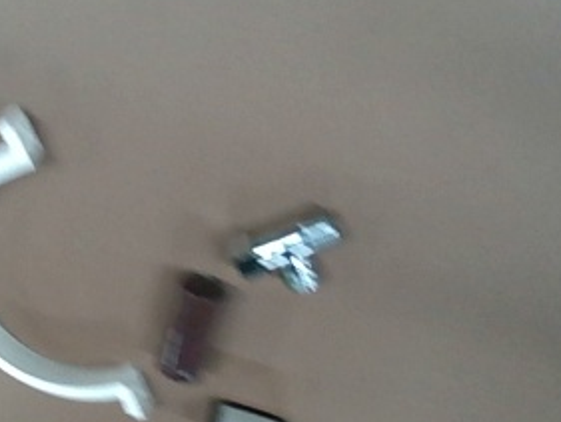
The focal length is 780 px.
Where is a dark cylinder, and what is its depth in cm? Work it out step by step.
Location: (186, 341)
Edges: (177, 378), (207, 276)
Apparent size = sqrt((207 - 177)**2 + (378 - 276)**2) = 106 px
Physical size ~ 6.4 cm
Depth = focal length * physical size / apparent size = 780 * 6.4 / 106 = 47.1 cm
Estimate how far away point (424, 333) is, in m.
0.454
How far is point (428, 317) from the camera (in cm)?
44.9
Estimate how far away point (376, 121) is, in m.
0.406
